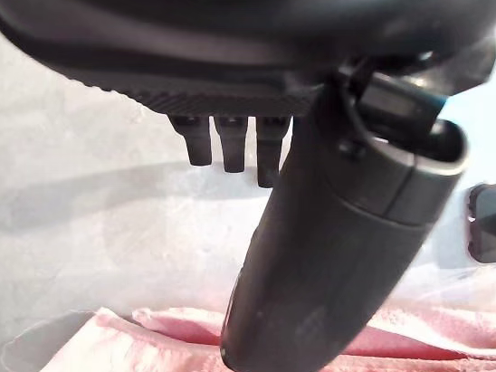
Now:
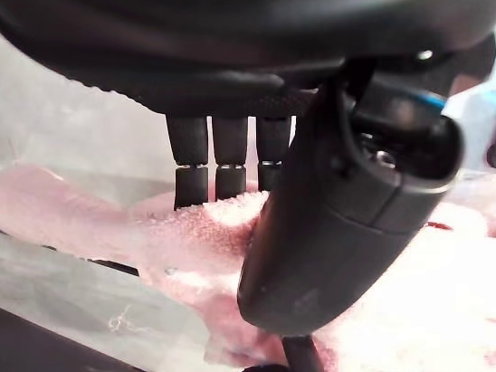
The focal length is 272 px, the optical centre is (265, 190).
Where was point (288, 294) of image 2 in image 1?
on the gripper
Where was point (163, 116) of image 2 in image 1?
moved
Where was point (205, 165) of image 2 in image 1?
moved
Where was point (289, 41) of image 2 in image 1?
on the gripper
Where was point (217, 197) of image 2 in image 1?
moved
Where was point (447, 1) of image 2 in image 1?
on the gripper
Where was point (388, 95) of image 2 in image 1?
on the gripper
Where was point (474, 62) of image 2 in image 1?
on the gripper
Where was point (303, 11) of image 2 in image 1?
on the gripper
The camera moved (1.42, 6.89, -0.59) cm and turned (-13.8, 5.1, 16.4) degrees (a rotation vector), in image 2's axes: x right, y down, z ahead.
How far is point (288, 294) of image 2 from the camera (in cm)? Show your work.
Same point in image 1: it moves with the camera, so can't triangulate
Depth: about 9.4 cm
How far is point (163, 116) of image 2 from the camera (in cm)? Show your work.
Same point in image 1: it moved, so can't triangulate
Depth: about 5.3 cm
